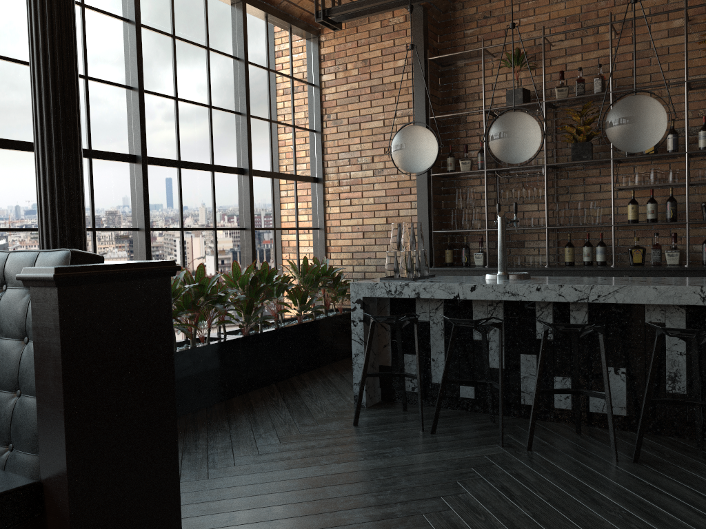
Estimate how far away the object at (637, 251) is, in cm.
534.3
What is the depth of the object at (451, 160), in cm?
622.1
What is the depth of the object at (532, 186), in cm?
586.0
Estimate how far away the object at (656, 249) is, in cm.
526.3
